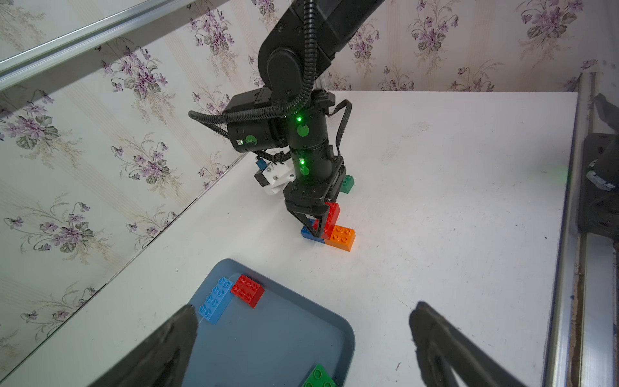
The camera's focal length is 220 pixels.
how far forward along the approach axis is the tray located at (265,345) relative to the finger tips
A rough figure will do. 0.13 m.
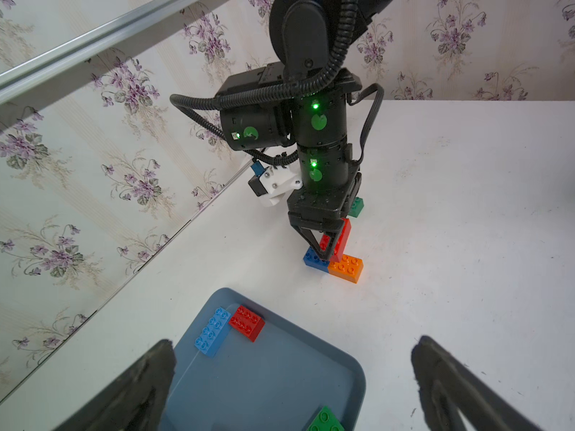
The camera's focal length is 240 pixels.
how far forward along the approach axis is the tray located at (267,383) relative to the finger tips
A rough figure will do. 0.13 m.
